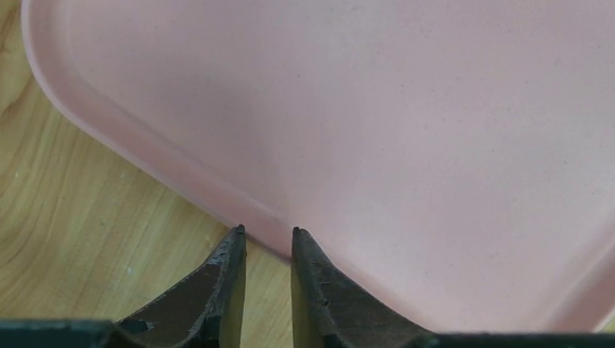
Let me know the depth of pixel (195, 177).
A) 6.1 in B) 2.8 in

A) 6.1 in

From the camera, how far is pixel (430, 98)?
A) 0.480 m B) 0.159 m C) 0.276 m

B) 0.159 m

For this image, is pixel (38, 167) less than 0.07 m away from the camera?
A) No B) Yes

A) No

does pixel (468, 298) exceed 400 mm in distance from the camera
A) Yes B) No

B) No

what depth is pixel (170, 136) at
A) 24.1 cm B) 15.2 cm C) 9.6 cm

B) 15.2 cm

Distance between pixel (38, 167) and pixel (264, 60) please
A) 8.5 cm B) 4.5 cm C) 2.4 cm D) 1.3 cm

A) 8.5 cm

